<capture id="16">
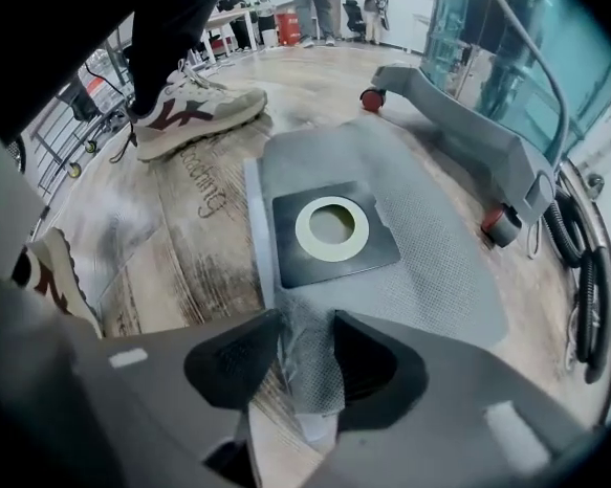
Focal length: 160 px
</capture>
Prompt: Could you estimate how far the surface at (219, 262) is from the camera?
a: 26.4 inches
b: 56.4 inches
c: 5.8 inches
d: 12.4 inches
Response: c

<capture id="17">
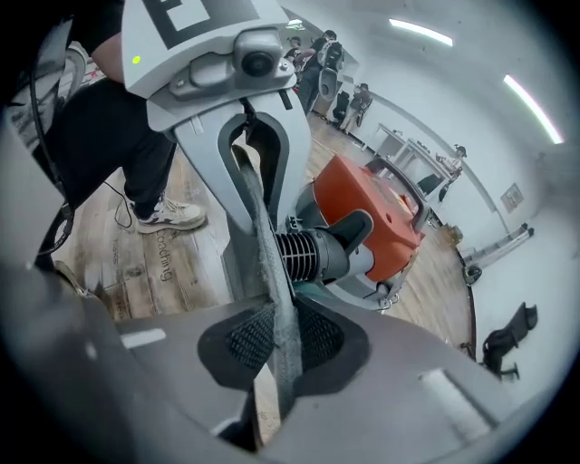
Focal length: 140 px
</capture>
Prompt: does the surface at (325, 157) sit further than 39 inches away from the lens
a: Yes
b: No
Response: a

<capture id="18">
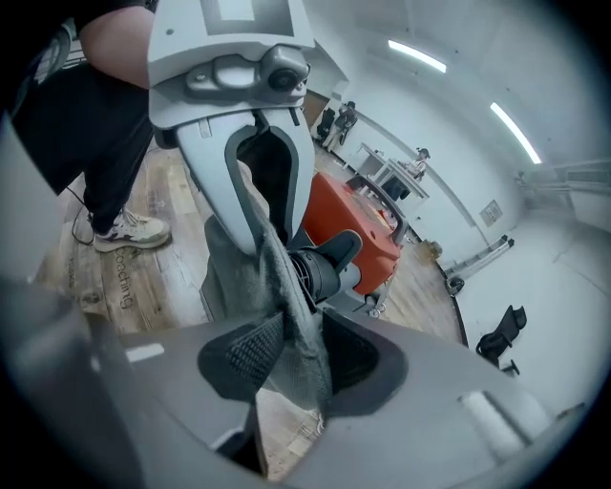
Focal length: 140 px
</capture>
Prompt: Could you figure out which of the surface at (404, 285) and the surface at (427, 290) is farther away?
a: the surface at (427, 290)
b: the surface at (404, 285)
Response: a

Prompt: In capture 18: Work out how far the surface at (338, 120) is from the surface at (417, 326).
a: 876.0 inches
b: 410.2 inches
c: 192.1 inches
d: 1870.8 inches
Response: c

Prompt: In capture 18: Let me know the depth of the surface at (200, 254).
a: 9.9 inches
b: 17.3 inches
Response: b

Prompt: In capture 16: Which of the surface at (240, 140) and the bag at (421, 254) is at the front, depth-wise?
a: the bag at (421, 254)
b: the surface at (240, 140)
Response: a

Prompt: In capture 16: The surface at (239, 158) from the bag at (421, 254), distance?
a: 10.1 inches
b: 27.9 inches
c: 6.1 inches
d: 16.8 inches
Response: a

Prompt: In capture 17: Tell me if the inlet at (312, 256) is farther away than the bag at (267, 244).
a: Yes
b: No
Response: a

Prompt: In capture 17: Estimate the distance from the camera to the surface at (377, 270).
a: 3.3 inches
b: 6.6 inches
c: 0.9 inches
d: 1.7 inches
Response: b

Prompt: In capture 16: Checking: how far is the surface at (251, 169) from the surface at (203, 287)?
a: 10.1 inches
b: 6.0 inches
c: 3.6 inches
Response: b

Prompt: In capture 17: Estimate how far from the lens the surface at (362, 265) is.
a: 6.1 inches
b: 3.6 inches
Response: a

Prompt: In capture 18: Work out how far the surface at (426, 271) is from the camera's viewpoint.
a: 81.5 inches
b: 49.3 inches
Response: a

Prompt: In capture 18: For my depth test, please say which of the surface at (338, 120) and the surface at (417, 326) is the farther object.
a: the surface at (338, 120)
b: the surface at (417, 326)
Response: a

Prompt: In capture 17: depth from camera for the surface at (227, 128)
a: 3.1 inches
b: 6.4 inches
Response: a

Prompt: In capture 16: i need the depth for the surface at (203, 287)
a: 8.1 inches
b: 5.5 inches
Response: b

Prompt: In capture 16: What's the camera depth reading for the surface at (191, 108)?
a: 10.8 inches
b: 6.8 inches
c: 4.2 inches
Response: b

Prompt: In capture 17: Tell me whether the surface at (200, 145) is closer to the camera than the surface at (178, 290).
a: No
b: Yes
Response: b

